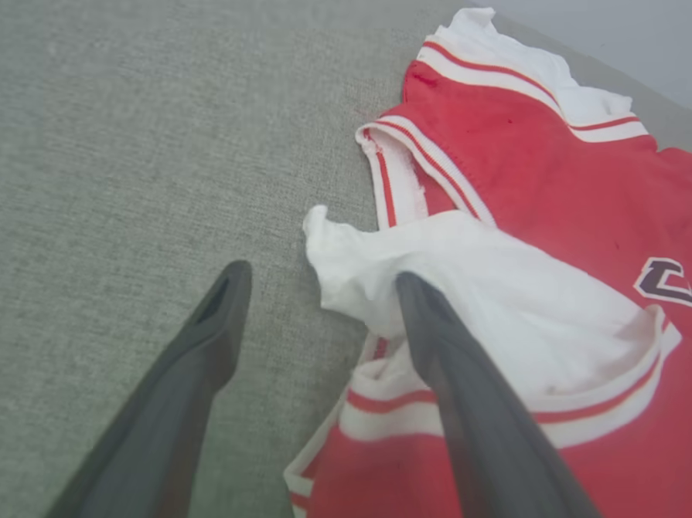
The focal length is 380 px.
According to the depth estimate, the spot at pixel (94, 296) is 11.7 centimetres from the camera.
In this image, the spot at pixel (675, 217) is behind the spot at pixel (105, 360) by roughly 10.9 centimetres.
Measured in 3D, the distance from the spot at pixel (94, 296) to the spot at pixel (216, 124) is 8.6 centimetres.
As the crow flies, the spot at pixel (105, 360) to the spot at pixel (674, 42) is 73.1 centimetres.
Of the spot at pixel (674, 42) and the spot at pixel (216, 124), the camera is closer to the spot at pixel (216, 124).
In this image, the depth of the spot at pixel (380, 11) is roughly 25.6 centimetres.
